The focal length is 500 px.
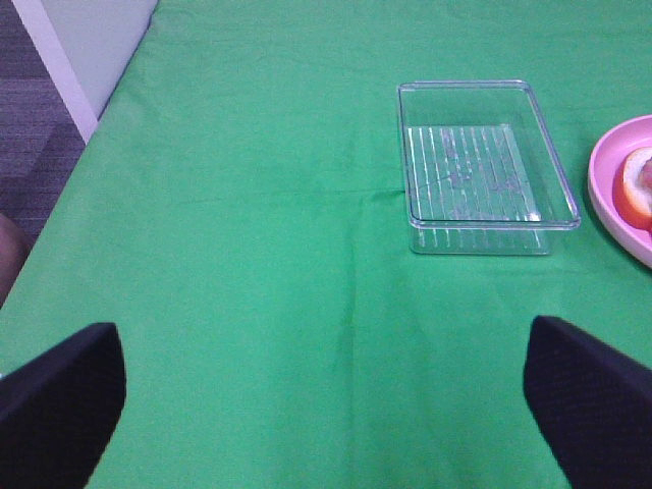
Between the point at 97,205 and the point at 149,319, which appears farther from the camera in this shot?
the point at 97,205

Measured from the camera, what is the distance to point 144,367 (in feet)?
1.247

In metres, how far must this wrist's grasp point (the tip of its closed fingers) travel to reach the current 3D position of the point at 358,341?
0.275

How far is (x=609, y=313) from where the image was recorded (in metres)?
0.399

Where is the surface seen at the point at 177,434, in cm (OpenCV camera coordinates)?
(-10.1, 14.6, 34.9)

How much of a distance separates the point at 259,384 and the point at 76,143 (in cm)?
132.5

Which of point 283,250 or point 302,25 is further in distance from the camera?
point 302,25

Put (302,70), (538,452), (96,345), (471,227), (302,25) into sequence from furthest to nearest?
(302,25) → (302,70) → (471,227) → (538,452) → (96,345)

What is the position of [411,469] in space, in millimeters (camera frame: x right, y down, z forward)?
(57, 162, 332)

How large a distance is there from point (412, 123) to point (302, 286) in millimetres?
234

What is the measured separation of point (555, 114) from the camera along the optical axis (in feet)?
1.818

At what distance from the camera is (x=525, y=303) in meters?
0.406

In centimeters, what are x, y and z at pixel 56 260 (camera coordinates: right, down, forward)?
(-23.4, 3.3, 44.4)

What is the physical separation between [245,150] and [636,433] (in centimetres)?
47.9

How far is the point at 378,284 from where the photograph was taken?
42.0 cm

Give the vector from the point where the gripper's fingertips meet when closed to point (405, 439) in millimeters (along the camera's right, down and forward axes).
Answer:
(55, 116, 222)

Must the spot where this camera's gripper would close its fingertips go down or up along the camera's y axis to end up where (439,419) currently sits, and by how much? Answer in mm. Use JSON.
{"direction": "down", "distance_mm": 105}

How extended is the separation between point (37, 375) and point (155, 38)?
0.662 meters

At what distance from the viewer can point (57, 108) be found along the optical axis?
5.135 ft

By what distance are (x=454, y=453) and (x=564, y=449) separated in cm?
25.7

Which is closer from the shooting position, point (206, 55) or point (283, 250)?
point (283, 250)

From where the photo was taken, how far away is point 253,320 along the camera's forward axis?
40.2 cm

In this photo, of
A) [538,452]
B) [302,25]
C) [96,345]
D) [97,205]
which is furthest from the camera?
[302,25]

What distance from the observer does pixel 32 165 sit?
1410mm

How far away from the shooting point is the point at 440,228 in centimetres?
40.6

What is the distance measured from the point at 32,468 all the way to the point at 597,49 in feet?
2.358

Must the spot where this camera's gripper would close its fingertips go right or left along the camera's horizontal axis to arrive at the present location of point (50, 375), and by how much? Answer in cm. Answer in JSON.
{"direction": "left", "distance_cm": 4.9}
